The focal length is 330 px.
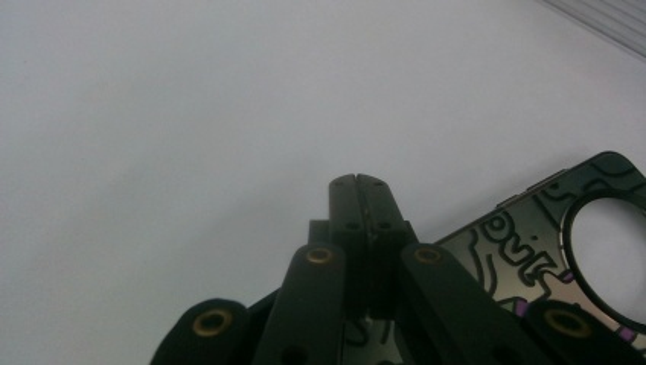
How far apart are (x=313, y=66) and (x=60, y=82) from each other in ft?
0.377

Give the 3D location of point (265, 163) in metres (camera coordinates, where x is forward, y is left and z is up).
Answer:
(0.142, 0.025, 0.008)

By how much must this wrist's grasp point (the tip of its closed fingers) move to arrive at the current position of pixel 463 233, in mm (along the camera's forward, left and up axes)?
(12, -44, -12)

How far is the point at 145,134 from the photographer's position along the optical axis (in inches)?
5.57

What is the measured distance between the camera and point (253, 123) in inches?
5.85

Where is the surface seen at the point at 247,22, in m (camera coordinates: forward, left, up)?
(0.171, 0.040, 0.084)

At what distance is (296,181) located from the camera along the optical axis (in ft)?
0.460

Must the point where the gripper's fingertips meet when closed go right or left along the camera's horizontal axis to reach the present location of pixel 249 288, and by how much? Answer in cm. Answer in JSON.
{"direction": "left", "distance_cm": 3.7}

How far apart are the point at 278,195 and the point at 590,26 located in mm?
209

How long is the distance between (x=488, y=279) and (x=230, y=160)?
0.364 feet

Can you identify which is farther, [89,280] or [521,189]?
[521,189]

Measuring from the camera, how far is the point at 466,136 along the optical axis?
157 millimetres

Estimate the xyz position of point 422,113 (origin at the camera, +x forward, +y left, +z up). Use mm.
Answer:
(160, -48, 34)

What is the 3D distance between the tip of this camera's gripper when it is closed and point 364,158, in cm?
3.9

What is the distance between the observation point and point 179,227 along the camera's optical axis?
0.421 feet

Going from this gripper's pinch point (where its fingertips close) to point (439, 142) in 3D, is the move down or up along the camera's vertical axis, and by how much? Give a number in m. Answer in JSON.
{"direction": "up", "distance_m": 0.026}

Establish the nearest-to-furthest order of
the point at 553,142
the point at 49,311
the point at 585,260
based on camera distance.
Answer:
the point at 49,311
the point at 585,260
the point at 553,142

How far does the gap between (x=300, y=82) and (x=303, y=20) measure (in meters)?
0.041

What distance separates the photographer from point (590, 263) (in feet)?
0.454

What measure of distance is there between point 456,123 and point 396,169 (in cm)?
4.1

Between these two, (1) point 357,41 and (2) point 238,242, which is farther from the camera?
(1) point 357,41

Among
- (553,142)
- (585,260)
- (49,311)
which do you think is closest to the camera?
(49,311)

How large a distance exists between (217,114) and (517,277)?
0.139m

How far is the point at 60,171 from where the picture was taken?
0.132 meters

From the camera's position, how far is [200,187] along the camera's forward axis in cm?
13.5

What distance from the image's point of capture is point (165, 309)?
0.117 metres

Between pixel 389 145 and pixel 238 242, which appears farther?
pixel 389 145
